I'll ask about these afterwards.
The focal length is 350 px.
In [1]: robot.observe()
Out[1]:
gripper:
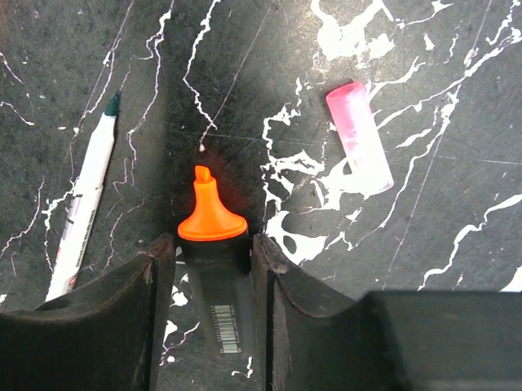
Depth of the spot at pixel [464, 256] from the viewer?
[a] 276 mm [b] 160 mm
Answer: b
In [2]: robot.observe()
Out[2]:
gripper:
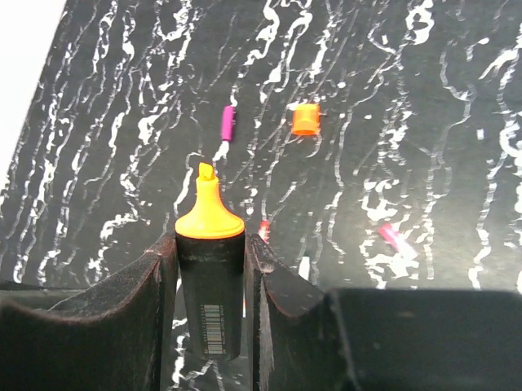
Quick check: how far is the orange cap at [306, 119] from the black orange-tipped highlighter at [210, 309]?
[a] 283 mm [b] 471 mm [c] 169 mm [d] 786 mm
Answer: a
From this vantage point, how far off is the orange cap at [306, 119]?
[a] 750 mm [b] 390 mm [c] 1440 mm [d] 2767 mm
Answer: b
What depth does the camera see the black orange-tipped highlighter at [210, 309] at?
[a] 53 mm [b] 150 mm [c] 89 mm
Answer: b
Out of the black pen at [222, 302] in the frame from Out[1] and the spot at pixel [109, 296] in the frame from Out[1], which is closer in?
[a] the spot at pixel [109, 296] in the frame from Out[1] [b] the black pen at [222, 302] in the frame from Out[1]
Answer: a
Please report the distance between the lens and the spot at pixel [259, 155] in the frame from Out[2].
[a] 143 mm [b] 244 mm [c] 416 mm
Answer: c
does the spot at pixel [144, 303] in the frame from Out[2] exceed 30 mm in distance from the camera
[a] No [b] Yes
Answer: b
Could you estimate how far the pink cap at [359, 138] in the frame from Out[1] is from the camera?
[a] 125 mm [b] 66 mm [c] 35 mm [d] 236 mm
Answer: a
